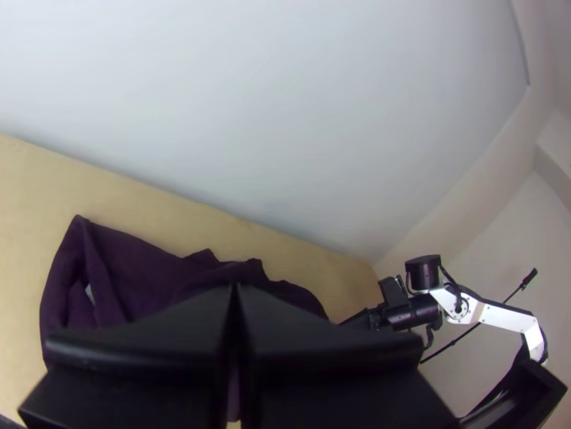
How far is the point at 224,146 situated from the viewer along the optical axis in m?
0.606

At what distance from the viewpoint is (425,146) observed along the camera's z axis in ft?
2.827

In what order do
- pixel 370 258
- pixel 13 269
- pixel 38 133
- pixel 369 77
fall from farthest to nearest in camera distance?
pixel 370 258 → pixel 369 77 → pixel 38 133 → pixel 13 269

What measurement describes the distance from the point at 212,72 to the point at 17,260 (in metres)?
0.472

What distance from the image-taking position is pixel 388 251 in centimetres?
128.8

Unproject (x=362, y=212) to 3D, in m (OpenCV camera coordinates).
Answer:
(0.285, -0.008, 0.978)

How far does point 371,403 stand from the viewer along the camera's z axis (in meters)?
0.036

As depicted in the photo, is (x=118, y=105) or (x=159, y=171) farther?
(x=159, y=171)

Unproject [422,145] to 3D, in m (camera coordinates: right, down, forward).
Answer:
(0.486, -0.234, 0.850)

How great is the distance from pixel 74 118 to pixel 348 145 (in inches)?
26.93

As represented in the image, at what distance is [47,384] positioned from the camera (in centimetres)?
2.6

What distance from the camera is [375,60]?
574 mm

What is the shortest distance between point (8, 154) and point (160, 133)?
12.83 inches

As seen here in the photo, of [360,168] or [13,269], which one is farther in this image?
[360,168]

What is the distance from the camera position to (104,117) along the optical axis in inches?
17.56

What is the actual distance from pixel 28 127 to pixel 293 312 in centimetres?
65.6

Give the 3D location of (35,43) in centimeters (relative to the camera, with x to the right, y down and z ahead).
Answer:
(-45.1, -34.3, 27.4)

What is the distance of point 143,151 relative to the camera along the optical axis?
0.534 metres

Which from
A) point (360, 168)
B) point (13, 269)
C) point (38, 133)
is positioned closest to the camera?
point (13, 269)

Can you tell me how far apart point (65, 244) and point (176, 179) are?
1.240 feet

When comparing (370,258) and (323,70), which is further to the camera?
(370,258)

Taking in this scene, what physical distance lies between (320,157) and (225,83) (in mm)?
330

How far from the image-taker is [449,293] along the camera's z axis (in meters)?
0.416
